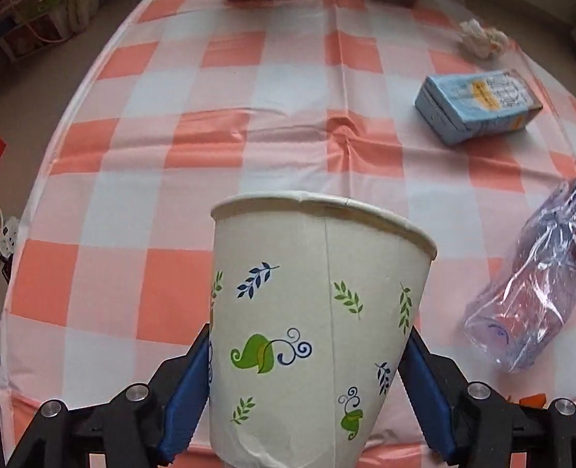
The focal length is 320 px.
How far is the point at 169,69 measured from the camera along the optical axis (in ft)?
0.821

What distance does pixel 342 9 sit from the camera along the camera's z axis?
287 mm

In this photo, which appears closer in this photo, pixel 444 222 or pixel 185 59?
pixel 444 222

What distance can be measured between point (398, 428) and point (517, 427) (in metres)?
0.108

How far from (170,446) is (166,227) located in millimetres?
149

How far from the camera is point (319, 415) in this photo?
0.074 metres

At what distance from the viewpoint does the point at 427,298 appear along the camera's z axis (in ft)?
0.576

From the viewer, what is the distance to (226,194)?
0.655 feet

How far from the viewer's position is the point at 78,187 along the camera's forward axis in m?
0.203

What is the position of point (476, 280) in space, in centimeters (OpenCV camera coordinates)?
(12.2, 2.9, 17.9)

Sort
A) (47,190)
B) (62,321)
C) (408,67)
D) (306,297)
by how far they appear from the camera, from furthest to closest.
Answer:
(408,67) > (47,190) > (62,321) > (306,297)

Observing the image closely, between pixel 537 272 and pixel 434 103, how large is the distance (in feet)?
0.466

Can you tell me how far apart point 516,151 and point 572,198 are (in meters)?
0.078

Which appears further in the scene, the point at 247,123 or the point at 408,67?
the point at 408,67

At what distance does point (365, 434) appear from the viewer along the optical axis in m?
0.081

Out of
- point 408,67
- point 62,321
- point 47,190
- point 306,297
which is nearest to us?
point 306,297

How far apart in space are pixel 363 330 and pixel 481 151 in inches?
8.42

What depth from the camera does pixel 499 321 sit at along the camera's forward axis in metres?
0.138

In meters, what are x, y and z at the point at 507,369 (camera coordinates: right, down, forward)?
(0.126, 0.077, 0.140)

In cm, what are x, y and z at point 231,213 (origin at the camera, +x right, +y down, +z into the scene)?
(-1.6, -0.6, 9.1)

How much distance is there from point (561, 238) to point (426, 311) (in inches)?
4.04

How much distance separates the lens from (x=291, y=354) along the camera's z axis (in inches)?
3.03

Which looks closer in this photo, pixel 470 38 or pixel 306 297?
pixel 306 297
